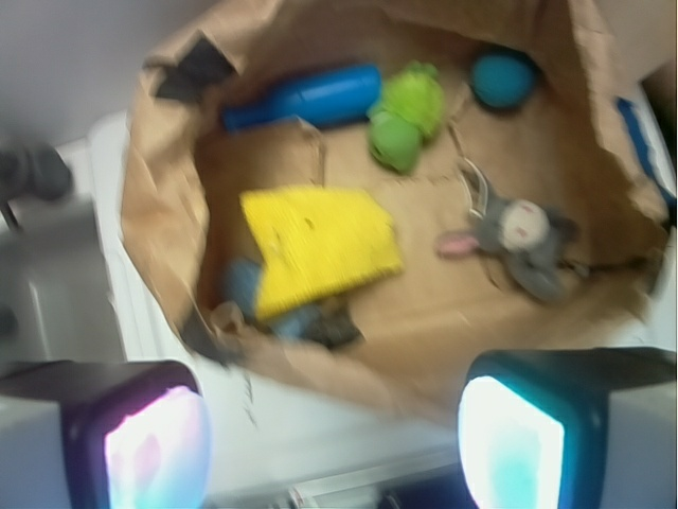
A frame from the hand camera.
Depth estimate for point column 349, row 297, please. 23.7 centimetres.
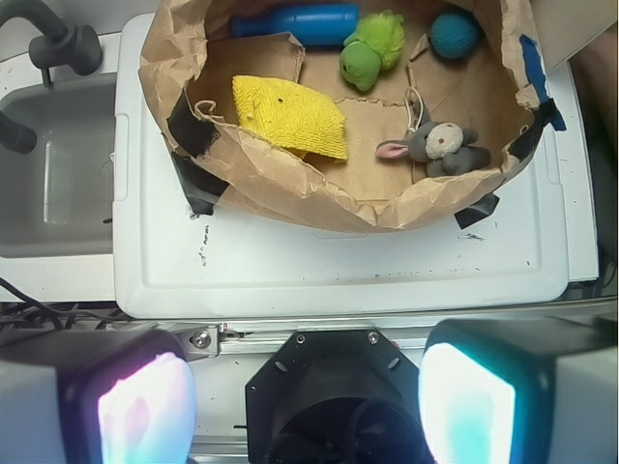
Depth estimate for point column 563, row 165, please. 27.5 centimetres.
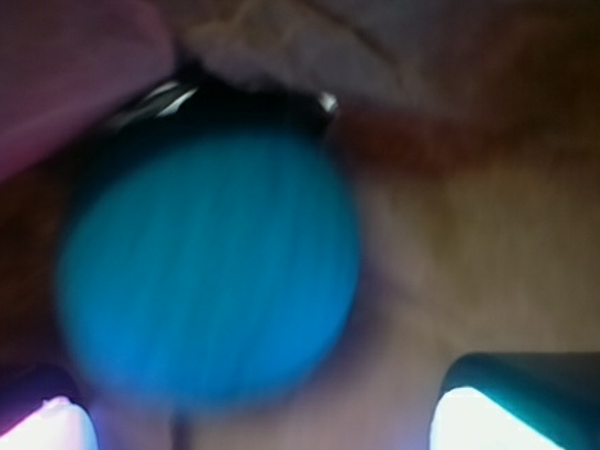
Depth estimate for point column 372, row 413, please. 6.8 centimetres.
